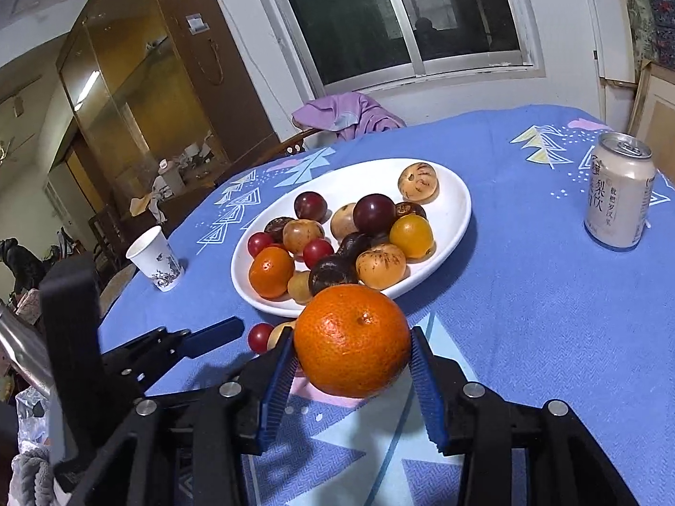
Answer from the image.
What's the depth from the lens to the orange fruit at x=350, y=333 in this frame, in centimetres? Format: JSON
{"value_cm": 10.0}

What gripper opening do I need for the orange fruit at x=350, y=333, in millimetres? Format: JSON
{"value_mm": 44}

